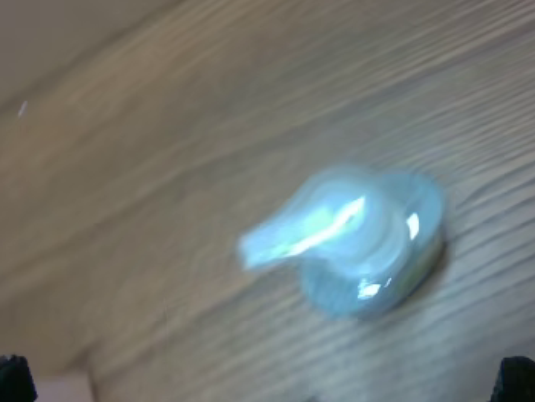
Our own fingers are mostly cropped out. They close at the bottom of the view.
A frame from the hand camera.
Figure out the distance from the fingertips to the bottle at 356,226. ~3.6 inches
